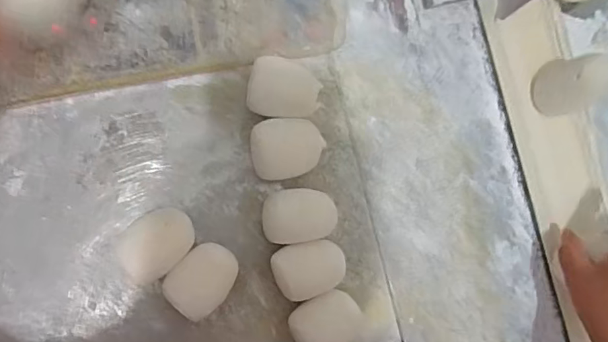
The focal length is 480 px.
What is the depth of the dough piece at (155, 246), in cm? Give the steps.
Opposite edges: (187, 215), (126, 276)
Actual span ≈ 7.7 cm
Span in pixels = √((187 − 126)² + (276 − 215)²) = 86 px
Depth = focal length × actual span ÷ span in pixels = 480 × 7.7 ÷ 86 = 43.0 cm
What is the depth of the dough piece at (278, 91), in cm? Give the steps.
Opposite edges: (246, 88), (321, 88)
Actual span ≈ 6.8 cm
Span in pixels = 321 − 246 = 75 px
Depth = focal length × actual span ÷ span in pixels = 480 × 6.8 ÷ 75 = 43.5 cm
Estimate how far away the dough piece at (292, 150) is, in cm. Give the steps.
Opposite edges: (249, 146), (326, 146)
Actual span ≈ 7.0 cm
Span in pixels = 326 − 249 = 77 px
Depth = focal length × actual span ÷ span in pixels = 480 × 7.0 ÷ 77 = 43.6 cm
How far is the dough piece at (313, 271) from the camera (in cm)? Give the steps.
Opposite edges: (275, 280), (345, 257)
Actual span ≈ 6.8 cm
Span in pixels = √((345 − 275)² + (280 − 257)²) = 74 px
Depth = focal length × actual span ÷ span in pixels = 480 × 6.8 ÷ 74 = 44.1 cm
